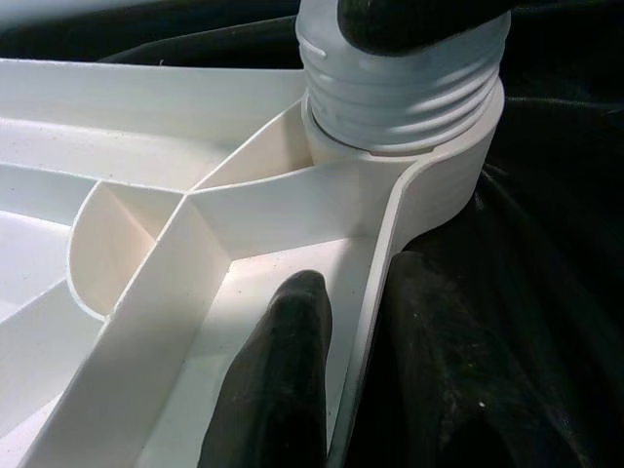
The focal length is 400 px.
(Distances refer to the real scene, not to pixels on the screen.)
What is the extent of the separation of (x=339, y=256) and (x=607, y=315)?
7.9 centimetres

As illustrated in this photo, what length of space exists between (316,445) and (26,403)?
10.6 centimetres

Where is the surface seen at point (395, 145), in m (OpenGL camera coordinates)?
(0.020, 0.022, -0.100)

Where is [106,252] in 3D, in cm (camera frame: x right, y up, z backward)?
(-6.7, -0.6, -12.7)

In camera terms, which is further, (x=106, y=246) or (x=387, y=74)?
(x=106, y=246)

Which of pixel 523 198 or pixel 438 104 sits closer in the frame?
pixel 438 104

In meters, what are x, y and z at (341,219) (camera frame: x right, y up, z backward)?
(0.008, 0.004, -0.128)

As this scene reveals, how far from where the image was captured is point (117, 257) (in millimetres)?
130

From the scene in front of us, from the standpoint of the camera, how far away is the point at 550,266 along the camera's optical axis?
12.5cm

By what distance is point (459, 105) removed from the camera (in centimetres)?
9.3

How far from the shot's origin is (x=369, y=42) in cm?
7.4

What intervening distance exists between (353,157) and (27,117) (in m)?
0.203

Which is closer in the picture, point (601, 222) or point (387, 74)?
point (387, 74)

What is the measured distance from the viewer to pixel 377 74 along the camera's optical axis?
84 mm

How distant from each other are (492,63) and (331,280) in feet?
0.244

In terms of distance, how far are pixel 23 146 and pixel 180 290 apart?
154mm

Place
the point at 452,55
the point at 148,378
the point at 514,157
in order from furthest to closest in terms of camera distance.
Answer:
the point at 514,157 → the point at 148,378 → the point at 452,55

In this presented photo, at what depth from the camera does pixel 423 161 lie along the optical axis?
3.85 inches

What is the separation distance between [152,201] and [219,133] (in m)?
0.067

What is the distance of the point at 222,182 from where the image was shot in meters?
0.133

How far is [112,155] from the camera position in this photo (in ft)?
0.643

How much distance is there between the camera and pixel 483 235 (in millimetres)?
134

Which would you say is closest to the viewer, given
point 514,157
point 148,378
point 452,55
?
point 452,55
